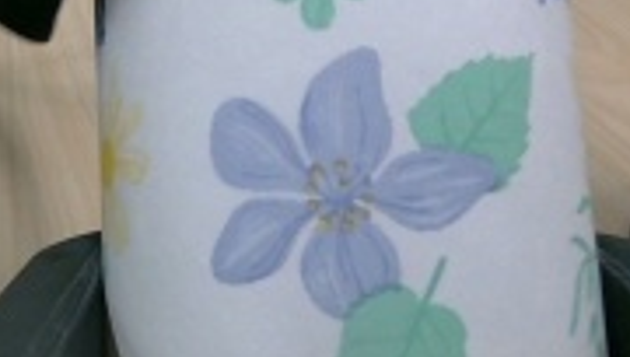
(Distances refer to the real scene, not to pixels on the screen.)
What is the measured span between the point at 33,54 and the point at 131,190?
0.990ft

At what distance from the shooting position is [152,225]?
65 mm

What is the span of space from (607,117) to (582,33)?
0.203 ft

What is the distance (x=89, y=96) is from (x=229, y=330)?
270 mm

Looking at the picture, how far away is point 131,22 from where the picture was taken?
0.069 m

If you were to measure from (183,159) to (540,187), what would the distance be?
3.0cm

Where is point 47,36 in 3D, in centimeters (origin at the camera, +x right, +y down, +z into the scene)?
(-3.0, -1.6, 8.5)

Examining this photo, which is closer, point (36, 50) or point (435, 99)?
point (435, 99)

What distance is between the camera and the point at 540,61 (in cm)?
6.7

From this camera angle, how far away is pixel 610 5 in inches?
13.83

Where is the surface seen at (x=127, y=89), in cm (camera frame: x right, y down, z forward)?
(-1.7, -0.8, 6.8)

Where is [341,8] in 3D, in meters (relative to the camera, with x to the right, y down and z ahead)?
(0.002, -0.013, 0.062)

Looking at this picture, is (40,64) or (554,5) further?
(40,64)

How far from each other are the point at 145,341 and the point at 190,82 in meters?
0.023

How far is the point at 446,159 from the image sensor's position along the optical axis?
6.1 cm

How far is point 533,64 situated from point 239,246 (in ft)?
0.096

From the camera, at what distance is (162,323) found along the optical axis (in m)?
0.064

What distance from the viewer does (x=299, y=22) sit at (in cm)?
6.2

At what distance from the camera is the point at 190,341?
0.203 feet

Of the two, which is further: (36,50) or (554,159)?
(36,50)

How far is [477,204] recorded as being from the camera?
0.200 feet
